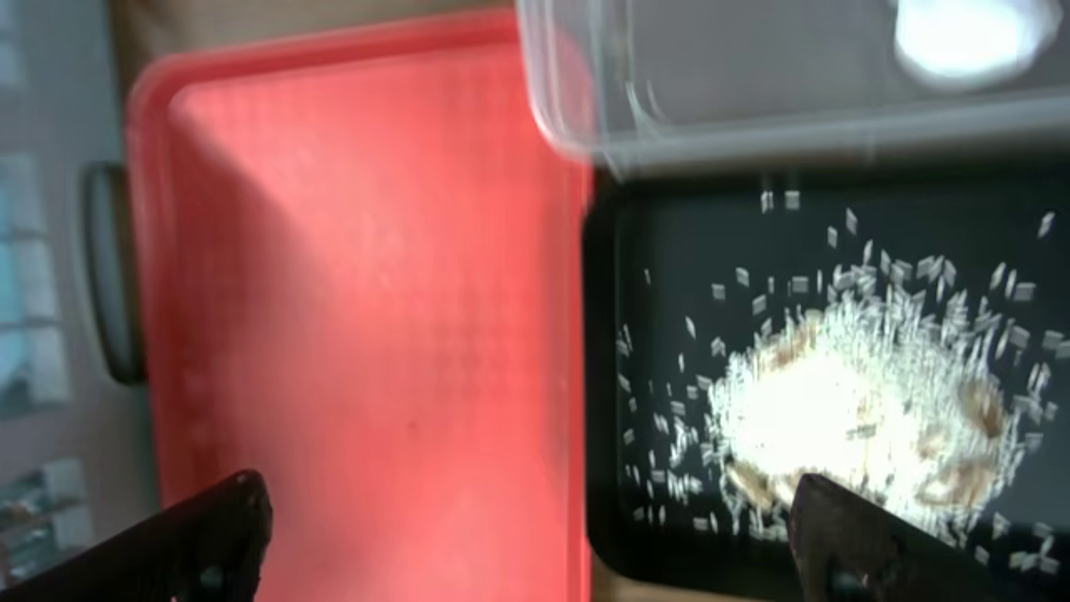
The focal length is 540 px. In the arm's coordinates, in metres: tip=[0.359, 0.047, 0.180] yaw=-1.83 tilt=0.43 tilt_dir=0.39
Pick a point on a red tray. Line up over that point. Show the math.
Red tray: at (358, 194)
Going straight down, the gripper lands at: (630, 335)
Error right in the picture ~ -0.156 m
Error up in the picture ~ 0.074 m
Picture right, in the arm's axes = (cos(yaw), sin(yaw)) = (cos(-1.83), sin(-1.83)) = (-0.256, -0.967)
Picture up, in the arm's axes = (-sin(yaw), cos(yaw)) = (0.967, -0.256)
Move = error right * picture right + error up * picture up = -0.156 * (-0.256, -0.967) + 0.074 * (0.967, -0.256) = (0.111, 0.132) m
Goal = tip + move = (0.359, 0.047) + (0.111, 0.132) = (0.470, 0.179) m
Distance to move = sqrt(0.111**2 + 0.132**2) = 0.172 m
Lined up before moving (within 0.02 m)? 0.172 >= 0.02, so no
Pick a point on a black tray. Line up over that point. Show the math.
Black tray: at (686, 228)
Going straight down, the gripper lands at: (630, 335)
Error right in the picture ~ 0.026 m
Error up in the picture ~ 0.053 m
Picture right, in the arm's axes = (cos(yaw), sin(yaw)) = (cos(-1.83), sin(-1.83)) = (-0.256, -0.967)
Picture up, in the arm's axes = (-sin(yaw), cos(yaw)) = (0.967, -0.256)
Move = error right * picture right + error up * picture up = 0.026 * (-0.256, -0.967) + 0.053 * (0.967, -0.256) = (0.045, -0.039) m
Goal = tip + move = (0.359, 0.047) + (0.045, -0.039) = (0.404, 0.008) m
Distance to move = sqrt(0.045**2 + (-0.039)**2) = 0.060 m
Lined up before moving (within 0.02 m)? 0.060 >= 0.02, so no
